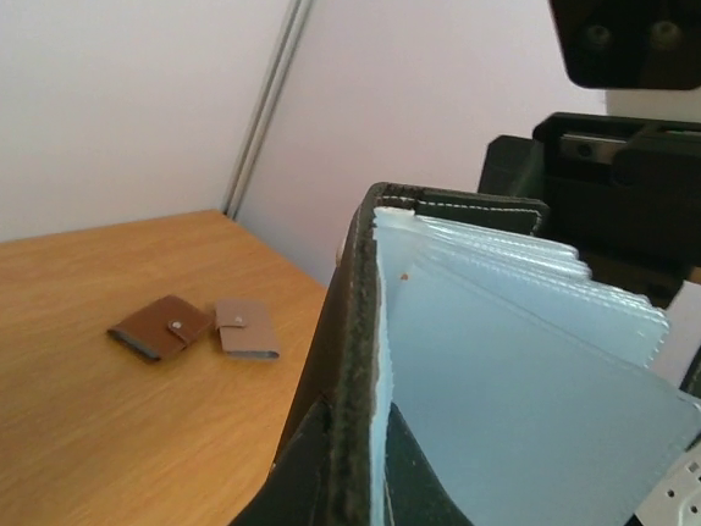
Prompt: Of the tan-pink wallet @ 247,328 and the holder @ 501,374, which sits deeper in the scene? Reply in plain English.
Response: Given the tan-pink wallet @ 247,328 and the holder @ 501,374, the farther one from the lens is the tan-pink wallet.

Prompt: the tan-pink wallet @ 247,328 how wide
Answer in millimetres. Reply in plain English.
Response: A grasp on the tan-pink wallet @ 247,328 requires a jaw opening of about 77 millimetres.

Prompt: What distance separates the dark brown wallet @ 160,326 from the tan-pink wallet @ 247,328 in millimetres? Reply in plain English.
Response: The dark brown wallet @ 160,326 and the tan-pink wallet @ 247,328 are 111 millimetres apart.

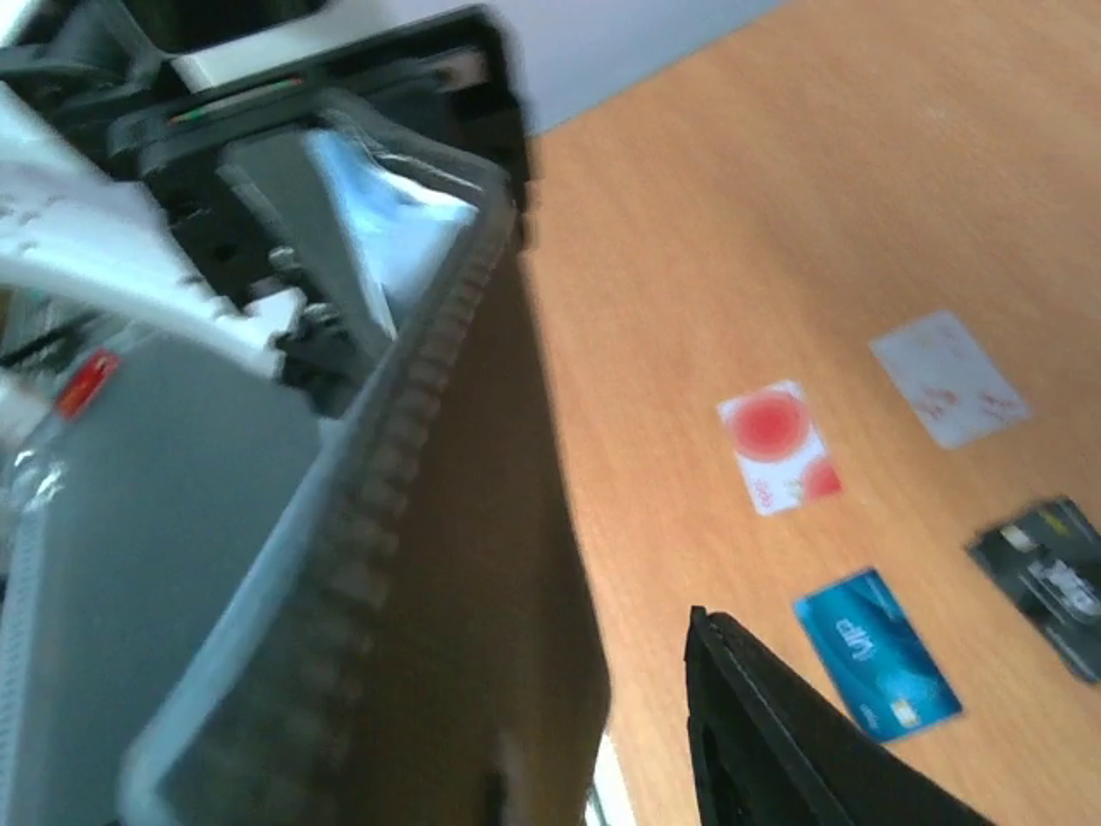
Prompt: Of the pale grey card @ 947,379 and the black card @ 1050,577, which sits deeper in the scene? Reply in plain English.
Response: Given the pale grey card @ 947,379 and the black card @ 1050,577, the farther one from the lens is the pale grey card.

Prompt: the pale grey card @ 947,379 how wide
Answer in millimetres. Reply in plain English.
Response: A grasp on the pale grey card @ 947,379 requires a jaw opening of about 59 millimetres.

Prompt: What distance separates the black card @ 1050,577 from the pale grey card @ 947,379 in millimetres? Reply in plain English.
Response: The black card @ 1050,577 and the pale grey card @ 947,379 are 128 millimetres apart.

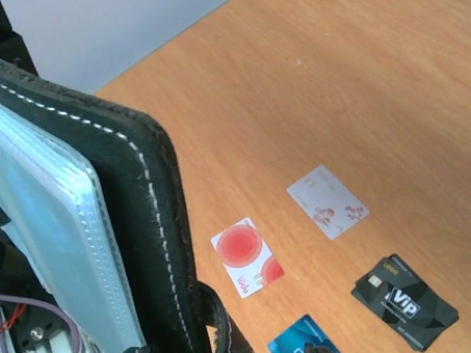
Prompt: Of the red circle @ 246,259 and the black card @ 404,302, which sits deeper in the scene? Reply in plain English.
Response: Given the red circle @ 246,259 and the black card @ 404,302, the farther one from the lens is the red circle.

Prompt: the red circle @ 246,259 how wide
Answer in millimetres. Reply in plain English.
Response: A grasp on the red circle @ 246,259 requires a jaw opening of about 49 millimetres.

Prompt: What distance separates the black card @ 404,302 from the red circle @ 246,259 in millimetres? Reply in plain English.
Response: The black card @ 404,302 and the red circle @ 246,259 are 169 millimetres apart.

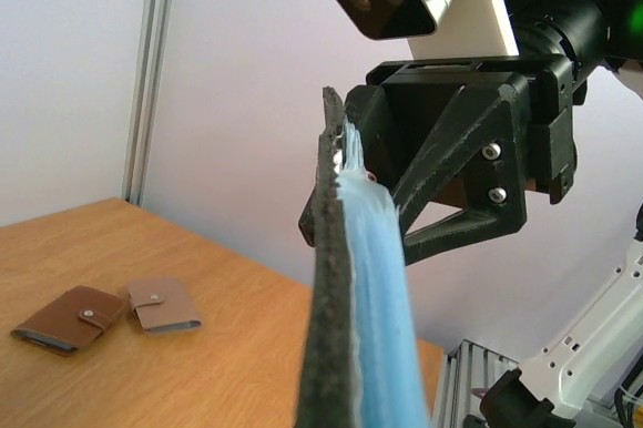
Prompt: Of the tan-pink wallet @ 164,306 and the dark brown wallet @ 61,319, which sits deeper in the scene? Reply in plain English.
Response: Given the tan-pink wallet @ 164,306 and the dark brown wallet @ 61,319, the farther one from the lens is the tan-pink wallet.

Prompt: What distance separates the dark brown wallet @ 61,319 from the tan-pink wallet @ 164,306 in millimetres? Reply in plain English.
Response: The dark brown wallet @ 61,319 and the tan-pink wallet @ 164,306 are 120 millimetres apart.

